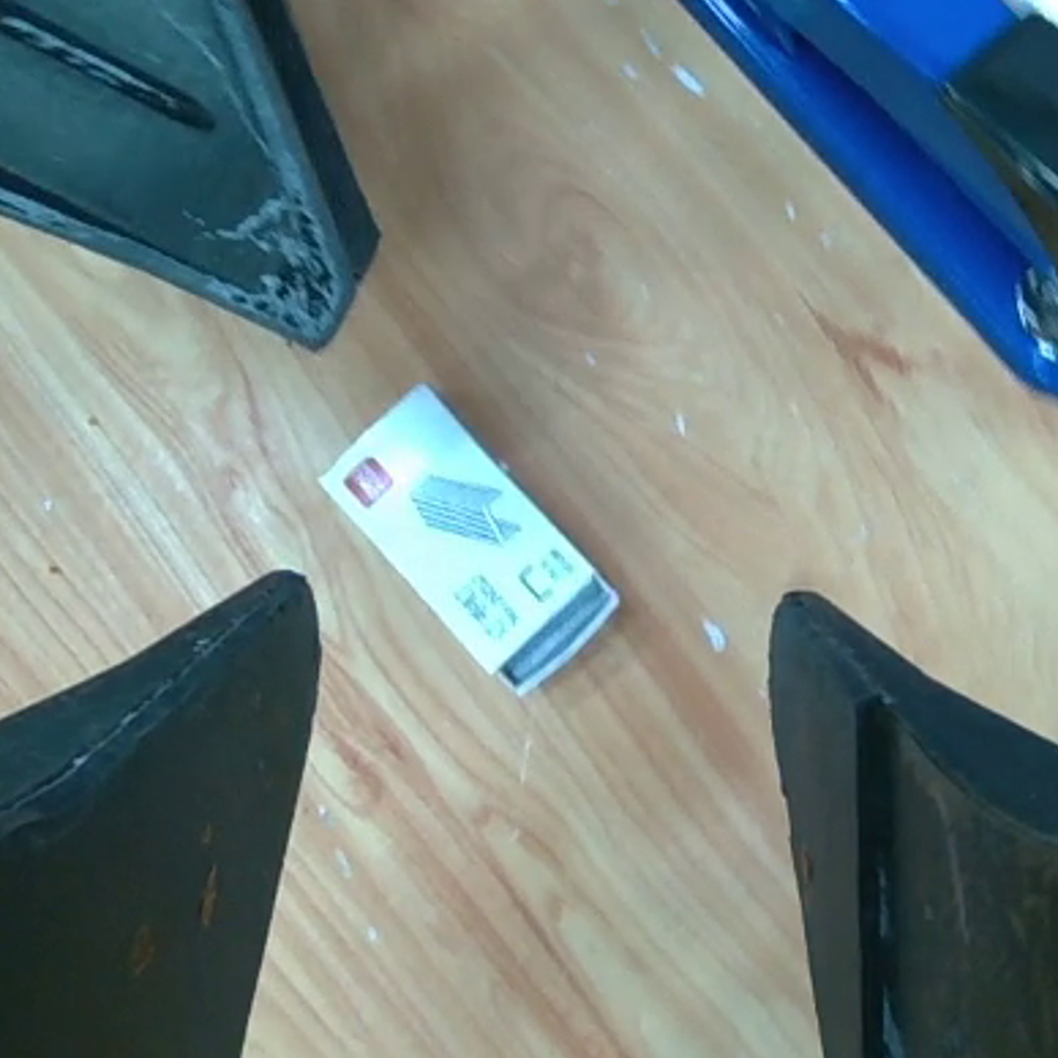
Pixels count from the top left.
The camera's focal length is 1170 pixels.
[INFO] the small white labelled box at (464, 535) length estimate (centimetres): 6.2
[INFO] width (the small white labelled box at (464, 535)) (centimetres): 2.9
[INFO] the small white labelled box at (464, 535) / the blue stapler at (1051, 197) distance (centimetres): 12.8
